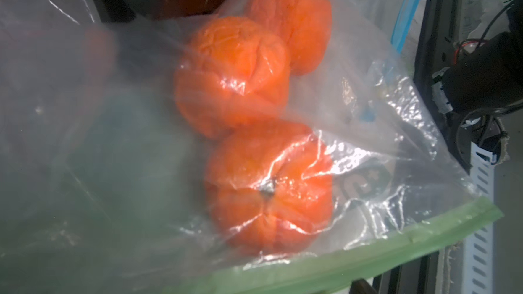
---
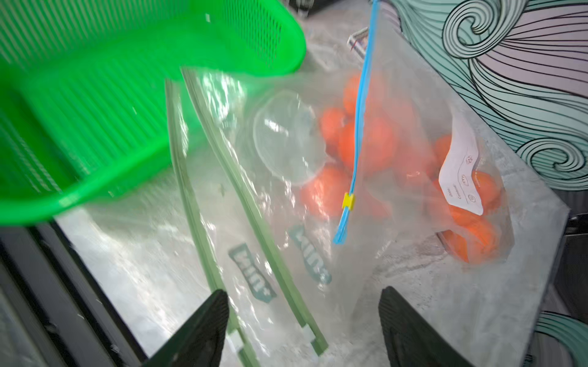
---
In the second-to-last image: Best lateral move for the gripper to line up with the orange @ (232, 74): left.
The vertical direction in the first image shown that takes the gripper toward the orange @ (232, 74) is up.
